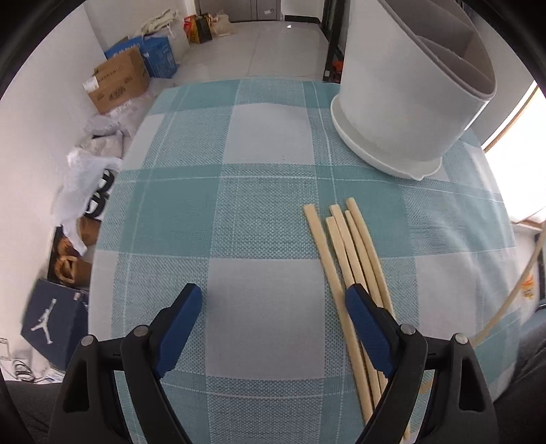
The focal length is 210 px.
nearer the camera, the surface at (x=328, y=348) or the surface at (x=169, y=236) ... the surface at (x=328, y=348)
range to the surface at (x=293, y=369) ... 0.105 m
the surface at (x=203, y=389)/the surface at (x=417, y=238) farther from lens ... the surface at (x=417, y=238)
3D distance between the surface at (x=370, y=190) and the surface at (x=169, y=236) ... 0.149 m
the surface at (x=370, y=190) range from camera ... 0.145 m
